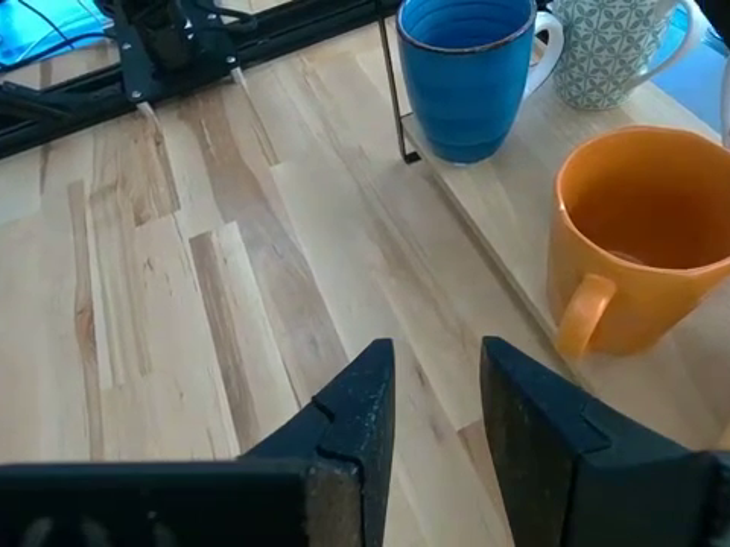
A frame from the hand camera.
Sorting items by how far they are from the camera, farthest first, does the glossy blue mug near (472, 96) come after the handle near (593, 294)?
no
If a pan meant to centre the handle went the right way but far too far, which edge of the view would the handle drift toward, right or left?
left
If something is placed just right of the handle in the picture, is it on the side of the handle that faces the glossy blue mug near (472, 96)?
no
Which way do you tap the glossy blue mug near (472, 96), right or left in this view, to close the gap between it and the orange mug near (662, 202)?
right
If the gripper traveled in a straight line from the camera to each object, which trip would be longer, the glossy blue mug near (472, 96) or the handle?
the glossy blue mug
